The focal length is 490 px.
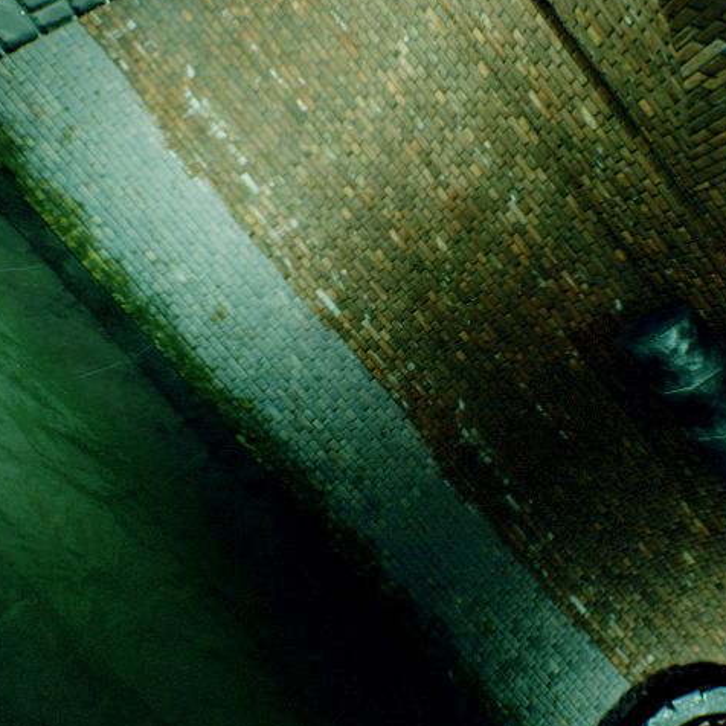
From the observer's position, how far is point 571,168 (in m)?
4.18

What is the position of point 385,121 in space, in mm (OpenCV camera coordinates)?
(264, -2691, 5305)

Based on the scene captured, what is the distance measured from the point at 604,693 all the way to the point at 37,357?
754 cm

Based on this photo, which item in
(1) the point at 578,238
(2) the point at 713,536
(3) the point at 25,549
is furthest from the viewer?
(2) the point at 713,536

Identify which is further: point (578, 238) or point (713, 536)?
point (713, 536)

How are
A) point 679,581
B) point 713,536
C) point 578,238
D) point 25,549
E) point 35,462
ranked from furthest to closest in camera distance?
point 679,581 → point 713,536 → point 578,238 → point 35,462 → point 25,549

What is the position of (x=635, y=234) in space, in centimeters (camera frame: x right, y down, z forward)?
(242, -115, 408)

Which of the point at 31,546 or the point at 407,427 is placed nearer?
the point at 31,546

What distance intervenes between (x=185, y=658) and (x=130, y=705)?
0.92 m

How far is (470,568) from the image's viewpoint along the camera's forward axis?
605 cm

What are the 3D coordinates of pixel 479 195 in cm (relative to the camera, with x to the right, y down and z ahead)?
(129, -184, 517)

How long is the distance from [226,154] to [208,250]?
114cm

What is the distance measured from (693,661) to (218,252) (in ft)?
26.3

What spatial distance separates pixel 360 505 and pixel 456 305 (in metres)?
2.65

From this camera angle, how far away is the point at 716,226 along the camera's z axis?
3484 mm

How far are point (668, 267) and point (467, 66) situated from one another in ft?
8.68

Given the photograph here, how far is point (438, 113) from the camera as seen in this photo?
4.96m

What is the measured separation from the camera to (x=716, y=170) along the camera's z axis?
3158mm

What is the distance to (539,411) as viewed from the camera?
232 inches

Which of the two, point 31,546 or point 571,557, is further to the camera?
point 571,557

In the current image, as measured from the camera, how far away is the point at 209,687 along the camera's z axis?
338cm

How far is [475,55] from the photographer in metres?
4.34

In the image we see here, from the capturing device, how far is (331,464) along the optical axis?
19.3ft
